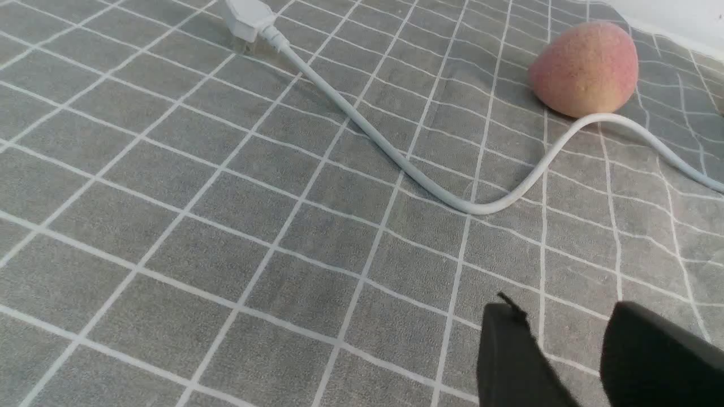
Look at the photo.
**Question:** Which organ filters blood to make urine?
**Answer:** The kidneys filter blood to make urine.

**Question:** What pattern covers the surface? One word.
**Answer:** Grid

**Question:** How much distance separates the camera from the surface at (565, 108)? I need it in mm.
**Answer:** 401

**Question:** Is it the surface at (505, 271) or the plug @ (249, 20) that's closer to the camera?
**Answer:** surface at (505, 271)

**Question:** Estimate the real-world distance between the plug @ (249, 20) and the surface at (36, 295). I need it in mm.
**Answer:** 219

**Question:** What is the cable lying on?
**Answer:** The cable is lying on a grey cloth.

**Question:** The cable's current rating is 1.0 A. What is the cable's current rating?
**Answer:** The cable's current rating is 1.0 A.

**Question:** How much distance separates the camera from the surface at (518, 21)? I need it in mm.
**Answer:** 578

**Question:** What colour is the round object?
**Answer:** The round object is pinkish red.

